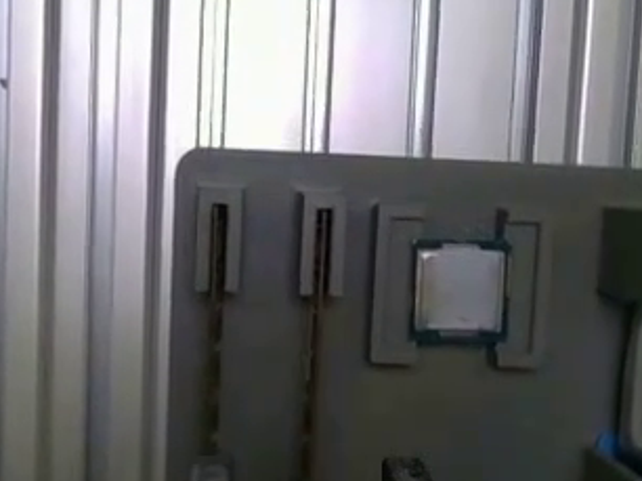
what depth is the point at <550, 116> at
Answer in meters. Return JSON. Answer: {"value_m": 0.323}
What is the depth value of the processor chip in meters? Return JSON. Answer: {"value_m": 0.304}
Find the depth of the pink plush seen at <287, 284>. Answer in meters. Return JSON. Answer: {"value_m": null}
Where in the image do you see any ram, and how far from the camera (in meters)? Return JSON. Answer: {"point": [311, 395], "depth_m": 0.306}
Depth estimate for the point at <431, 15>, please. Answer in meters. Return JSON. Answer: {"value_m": 0.314}
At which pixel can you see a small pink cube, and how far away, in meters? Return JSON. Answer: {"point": null, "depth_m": null}
